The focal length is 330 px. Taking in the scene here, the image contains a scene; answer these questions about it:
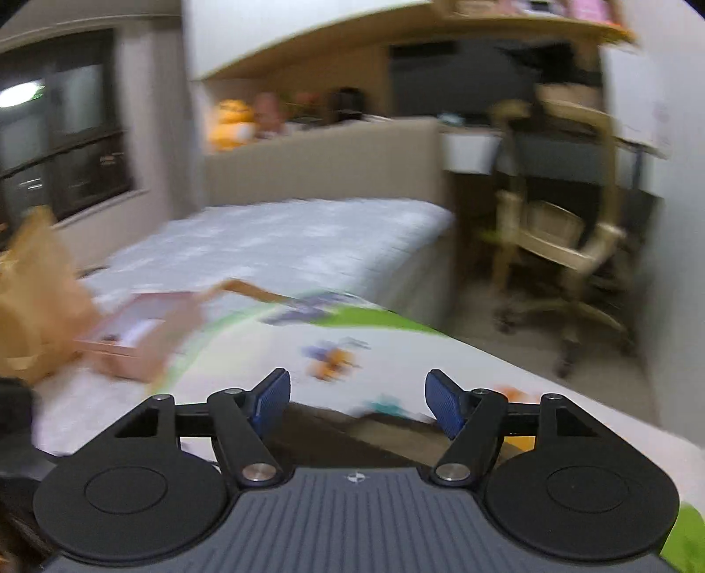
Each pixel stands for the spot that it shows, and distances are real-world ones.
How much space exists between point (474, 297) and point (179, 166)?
2388mm

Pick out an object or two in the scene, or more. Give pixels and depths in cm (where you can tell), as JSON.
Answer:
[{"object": "white quilt", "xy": [282, 246], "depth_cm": 93.3}, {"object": "tan paper bag", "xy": [39, 300]}, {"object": "pink box", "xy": [141, 331]}]

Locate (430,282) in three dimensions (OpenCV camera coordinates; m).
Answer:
(0.262, -0.066, 1.170)

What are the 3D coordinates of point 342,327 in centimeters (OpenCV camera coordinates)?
(-2.3, 3.9, 48.5)

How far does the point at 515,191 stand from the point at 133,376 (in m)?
1.236

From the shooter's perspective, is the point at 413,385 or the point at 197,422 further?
the point at 413,385

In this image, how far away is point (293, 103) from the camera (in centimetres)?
150.7

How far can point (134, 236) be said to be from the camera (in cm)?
208.3

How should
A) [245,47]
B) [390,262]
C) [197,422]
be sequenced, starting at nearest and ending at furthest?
[197,422]
[390,262]
[245,47]

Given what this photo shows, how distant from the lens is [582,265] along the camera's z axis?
81.2cm

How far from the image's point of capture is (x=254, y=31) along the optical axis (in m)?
1.244

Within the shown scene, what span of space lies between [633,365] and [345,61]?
210.6 cm

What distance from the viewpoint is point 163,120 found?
201.7 centimetres

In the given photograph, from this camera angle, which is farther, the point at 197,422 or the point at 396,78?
the point at 396,78

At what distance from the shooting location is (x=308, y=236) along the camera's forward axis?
980 mm

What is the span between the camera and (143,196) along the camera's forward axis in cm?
208.6

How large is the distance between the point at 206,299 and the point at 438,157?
3.181 feet

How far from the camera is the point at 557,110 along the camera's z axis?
2.185 ft
